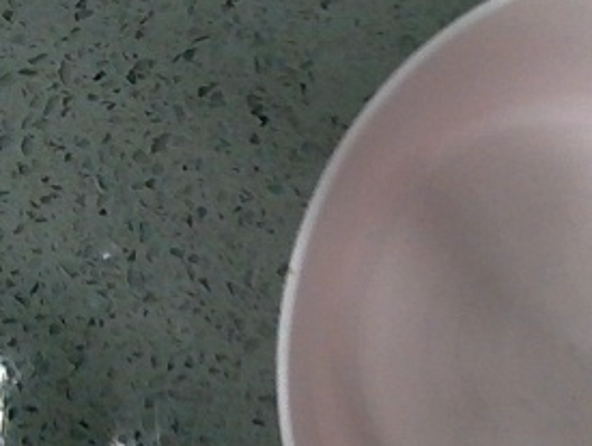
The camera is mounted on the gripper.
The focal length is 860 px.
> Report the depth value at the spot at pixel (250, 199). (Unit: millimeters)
160 millimeters.
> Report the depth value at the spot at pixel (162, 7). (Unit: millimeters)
162 millimeters.
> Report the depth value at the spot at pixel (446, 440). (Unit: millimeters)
158 millimeters.
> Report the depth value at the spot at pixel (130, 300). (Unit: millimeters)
155 millimeters.
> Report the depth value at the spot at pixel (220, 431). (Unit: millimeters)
155 millimeters.
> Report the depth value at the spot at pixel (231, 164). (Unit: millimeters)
160 millimeters.
